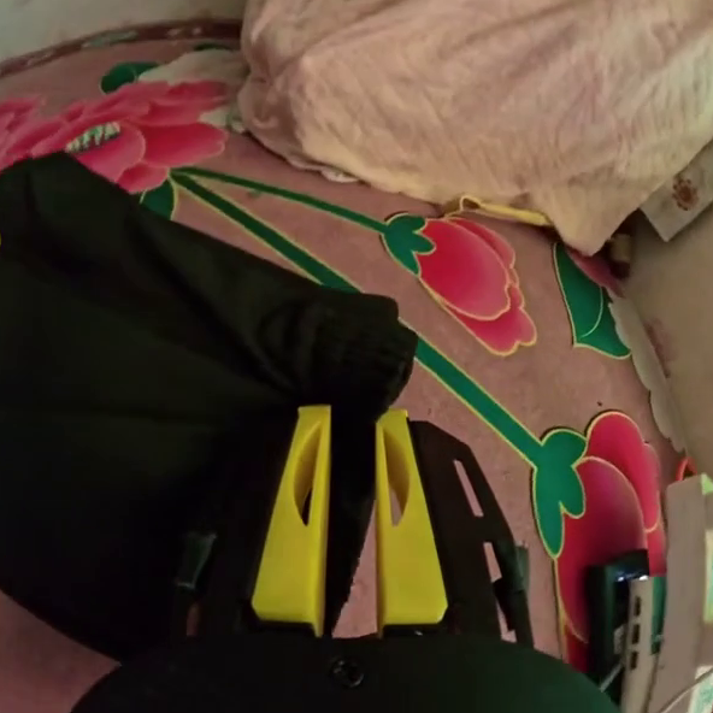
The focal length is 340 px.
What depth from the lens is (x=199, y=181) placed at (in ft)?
0.965

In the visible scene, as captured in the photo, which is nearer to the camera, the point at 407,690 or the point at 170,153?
the point at 407,690

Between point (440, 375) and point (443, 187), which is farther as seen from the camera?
point (443, 187)

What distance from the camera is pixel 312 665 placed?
38mm

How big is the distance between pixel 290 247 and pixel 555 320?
0.869 ft

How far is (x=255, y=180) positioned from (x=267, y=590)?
34.8 centimetres

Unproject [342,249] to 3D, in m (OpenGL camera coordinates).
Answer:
(-0.011, 0.089, -0.279)

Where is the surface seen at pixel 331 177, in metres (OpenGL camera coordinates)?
(-0.025, 0.190, -0.337)

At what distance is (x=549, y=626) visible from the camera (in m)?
0.153

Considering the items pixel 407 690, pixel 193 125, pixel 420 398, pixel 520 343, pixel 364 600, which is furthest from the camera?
pixel 193 125

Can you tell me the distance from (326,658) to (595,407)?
326 mm

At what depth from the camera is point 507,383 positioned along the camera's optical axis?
250 millimetres

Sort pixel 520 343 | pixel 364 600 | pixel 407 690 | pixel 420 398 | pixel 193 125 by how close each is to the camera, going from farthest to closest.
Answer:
pixel 193 125
pixel 520 343
pixel 420 398
pixel 364 600
pixel 407 690

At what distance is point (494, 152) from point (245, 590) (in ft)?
1.384

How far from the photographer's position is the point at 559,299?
0.341m

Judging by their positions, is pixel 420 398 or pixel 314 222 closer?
pixel 420 398

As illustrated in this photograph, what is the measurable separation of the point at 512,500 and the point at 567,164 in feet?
1.230

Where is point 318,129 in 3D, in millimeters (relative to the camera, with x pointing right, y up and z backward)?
(-35, 228, -302)

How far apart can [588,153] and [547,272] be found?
0.513ft

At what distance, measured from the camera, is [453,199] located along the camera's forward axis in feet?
1.190

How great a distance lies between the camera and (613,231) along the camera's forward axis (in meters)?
0.388

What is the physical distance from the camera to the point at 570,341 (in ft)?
1.009

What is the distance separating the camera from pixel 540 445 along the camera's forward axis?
228mm
